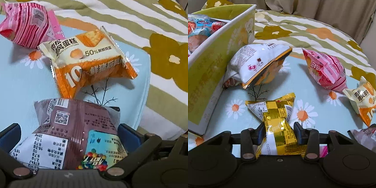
camera depth of the orange cake packet seen at (87, 63): 19 cm
camera-to-striped flowered bed seen at (108, 9) distance: 67 cm
the surface at (170, 60) depth from viewpoint: 56 cm
